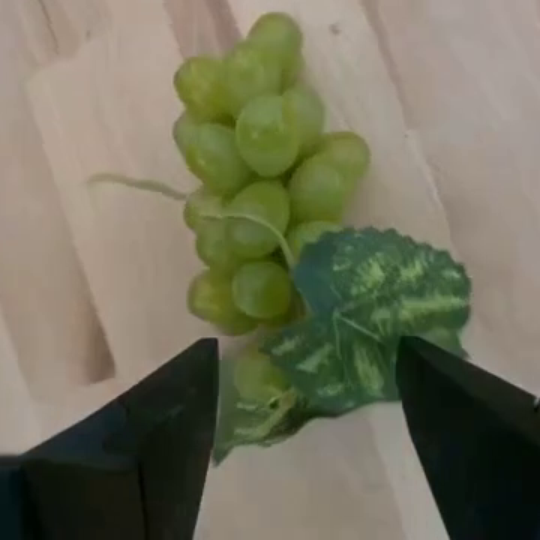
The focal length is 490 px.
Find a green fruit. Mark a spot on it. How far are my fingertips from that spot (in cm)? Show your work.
Where the fingertips would meet: at (306, 355), depth ~ 10.9 cm
Green fruit: at (266, 126), depth ~ 12.5 cm
Forward = object depth - fingertip depth = 12.5 - 10.9 = 1.6 cm
Right of the fingertips ~ -0.9 cm
Down from the fingertips ~ -5.6 cm
Total distance = sqrt(forward**2 + right**2 + down**2) = sqrt(1.6**2 + (-0.9)**2 + (-5.6)**2) = 5.9 cm
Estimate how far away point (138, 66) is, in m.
0.190
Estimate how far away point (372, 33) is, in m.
0.166
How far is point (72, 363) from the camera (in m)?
0.208
